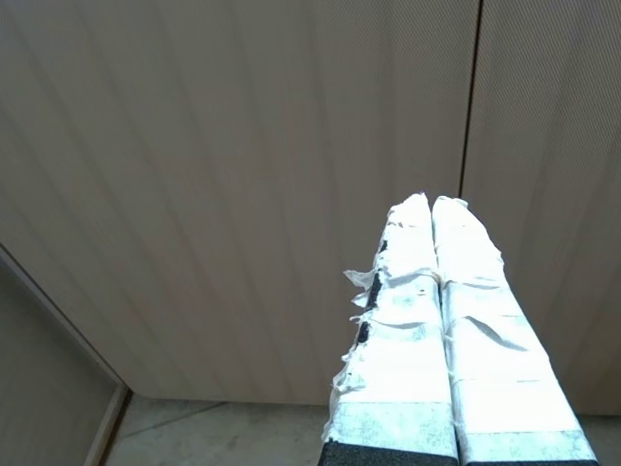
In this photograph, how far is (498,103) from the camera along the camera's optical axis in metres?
0.333

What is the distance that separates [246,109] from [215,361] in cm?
39.1

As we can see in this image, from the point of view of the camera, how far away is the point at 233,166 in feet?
1.350

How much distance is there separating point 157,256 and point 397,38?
0.310 meters

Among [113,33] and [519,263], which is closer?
[113,33]

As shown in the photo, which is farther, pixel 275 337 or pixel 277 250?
pixel 275 337

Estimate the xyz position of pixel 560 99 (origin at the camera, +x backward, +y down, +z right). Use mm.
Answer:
(-323, -86, 159)

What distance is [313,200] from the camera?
0.426m

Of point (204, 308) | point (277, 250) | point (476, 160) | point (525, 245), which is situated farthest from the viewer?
point (204, 308)

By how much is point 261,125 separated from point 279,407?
0.535 metres

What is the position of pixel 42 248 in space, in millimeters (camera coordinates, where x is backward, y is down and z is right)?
(-533, 15, -245)

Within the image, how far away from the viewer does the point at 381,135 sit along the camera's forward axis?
36.8 cm

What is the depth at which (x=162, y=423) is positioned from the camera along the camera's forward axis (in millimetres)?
807

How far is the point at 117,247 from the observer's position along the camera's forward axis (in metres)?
0.513

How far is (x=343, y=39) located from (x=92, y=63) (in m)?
0.162

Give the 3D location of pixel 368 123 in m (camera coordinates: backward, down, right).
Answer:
(-0.362, -0.074, 0.040)

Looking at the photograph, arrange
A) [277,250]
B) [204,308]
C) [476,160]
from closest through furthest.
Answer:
[476,160] < [277,250] < [204,308]

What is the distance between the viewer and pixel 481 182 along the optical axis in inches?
15.21

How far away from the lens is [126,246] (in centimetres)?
51.1

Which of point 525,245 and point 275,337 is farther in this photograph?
point 275,337

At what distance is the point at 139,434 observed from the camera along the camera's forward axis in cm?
80.1

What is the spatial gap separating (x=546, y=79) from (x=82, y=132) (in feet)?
1.053

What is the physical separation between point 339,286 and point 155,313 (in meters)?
0.211
